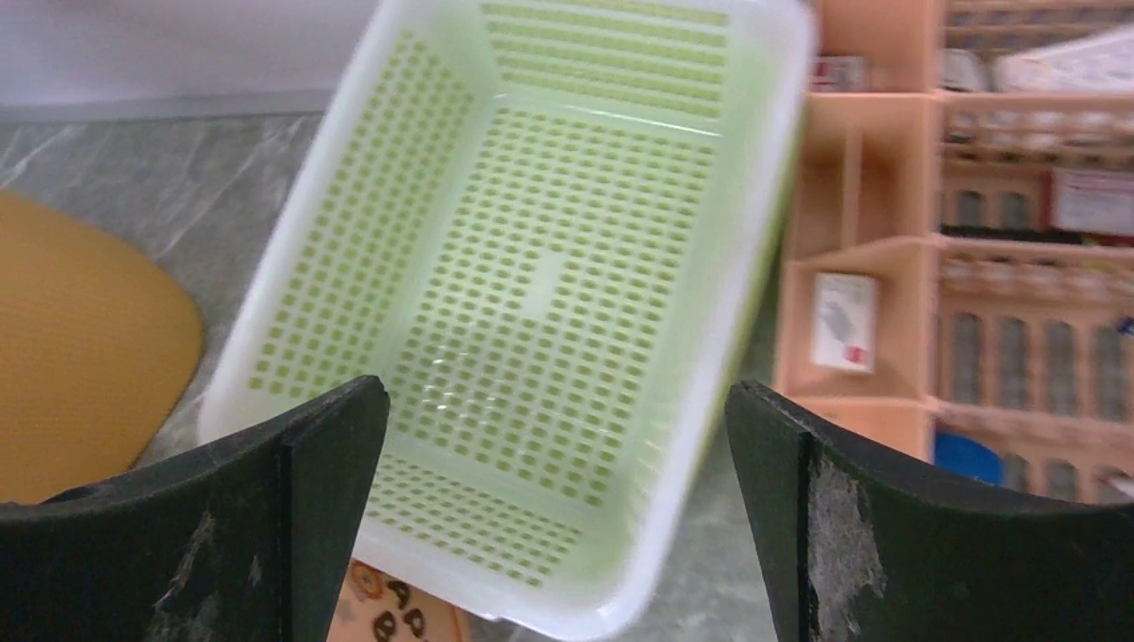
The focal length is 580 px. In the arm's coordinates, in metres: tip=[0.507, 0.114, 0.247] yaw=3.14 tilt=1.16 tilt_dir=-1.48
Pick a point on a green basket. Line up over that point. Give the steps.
Green basket: at (536, 241)
Where the gripper would land: (646, 443)
Gap right in the picture ≈ -0.075 m
Gap up in the picture ≈ 0.145 m
Picture right, in the arm's axes = (cos(yaw), sin(yaw)) = (cos(3.14), sin(3.14)) = (-1.000, 0.002)
Picture up, in the arm's axes = (-sin(yaw), cos(yaw)) = (-0.002, -1.000)
Move = gap right × picture right + gap up × picture up = -0.075 × (-1.000, 0.002) + 0.145 × (-0.002, -1.000) = (0.075, -0.145) m
New position = tip + move = (0.507, 0.114) + (0.075, -0.145) = (0.582, -0.031) m
Distance to move = √(0.075² + (-0.145)²) = 0.163 m
Lined up to begin with (within 0.02 m)? 0.163 ≥ 0.02, so no
